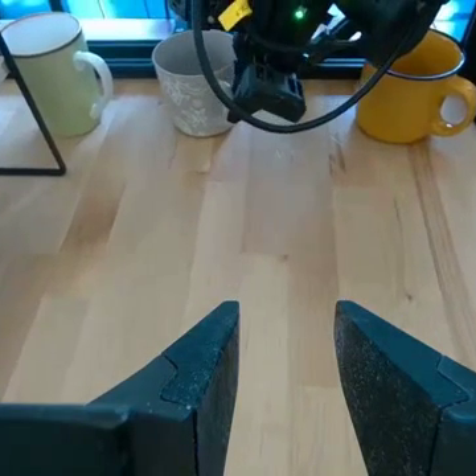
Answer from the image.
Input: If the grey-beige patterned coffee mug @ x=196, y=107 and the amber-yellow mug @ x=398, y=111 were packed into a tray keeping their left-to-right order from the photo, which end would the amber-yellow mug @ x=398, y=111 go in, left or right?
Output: Right.
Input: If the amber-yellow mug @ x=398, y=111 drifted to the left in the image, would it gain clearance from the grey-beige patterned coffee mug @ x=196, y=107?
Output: No.
